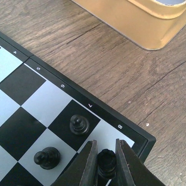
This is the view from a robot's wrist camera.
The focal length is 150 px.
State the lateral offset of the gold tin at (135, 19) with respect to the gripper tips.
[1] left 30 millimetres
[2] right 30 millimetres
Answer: 2
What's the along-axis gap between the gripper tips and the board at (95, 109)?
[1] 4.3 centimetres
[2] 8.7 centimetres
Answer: 1
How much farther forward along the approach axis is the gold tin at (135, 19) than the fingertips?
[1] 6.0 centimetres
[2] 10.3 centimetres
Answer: 2
